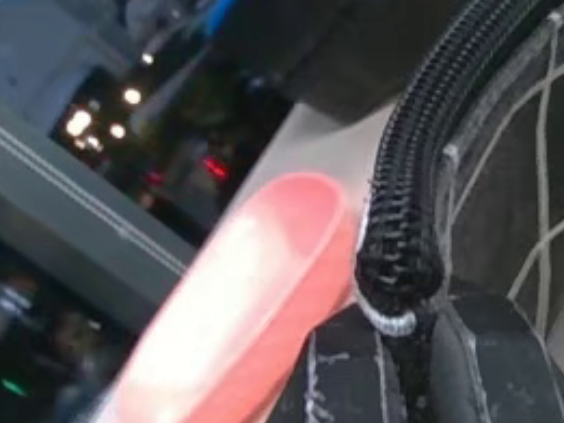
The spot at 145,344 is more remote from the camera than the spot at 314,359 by thirty-seven centimetres.
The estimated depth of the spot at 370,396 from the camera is seven centimetres.
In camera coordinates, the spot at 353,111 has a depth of fifty centimetres.
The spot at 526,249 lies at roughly fifteen centimetres from the camera.
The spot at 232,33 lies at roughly forty-eight centimetres from the camera.
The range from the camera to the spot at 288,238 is forty-two centimetres.
